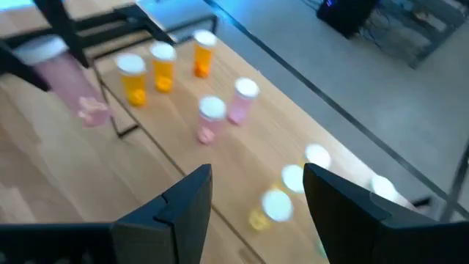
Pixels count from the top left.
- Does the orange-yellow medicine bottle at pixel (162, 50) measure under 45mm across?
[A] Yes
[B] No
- [A]
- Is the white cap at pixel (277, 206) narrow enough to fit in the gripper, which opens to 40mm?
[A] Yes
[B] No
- [A]
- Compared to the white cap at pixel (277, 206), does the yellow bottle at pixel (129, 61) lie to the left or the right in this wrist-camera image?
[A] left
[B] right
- [A]
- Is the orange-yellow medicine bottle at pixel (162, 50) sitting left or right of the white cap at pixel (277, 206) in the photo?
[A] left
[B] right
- [A]
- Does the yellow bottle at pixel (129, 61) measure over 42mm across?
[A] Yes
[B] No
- [B]
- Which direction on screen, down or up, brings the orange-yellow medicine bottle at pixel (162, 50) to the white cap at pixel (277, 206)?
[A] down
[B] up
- [A]
